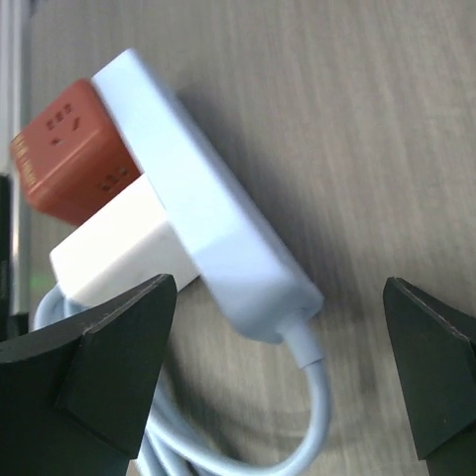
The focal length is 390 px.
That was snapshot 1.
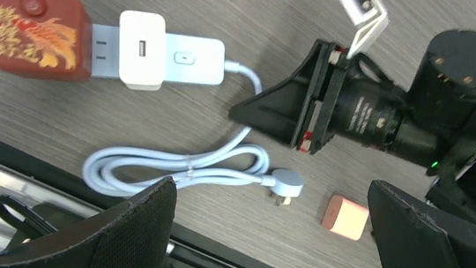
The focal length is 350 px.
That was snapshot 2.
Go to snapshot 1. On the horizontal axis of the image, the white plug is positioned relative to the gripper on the left.
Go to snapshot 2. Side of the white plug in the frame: left.
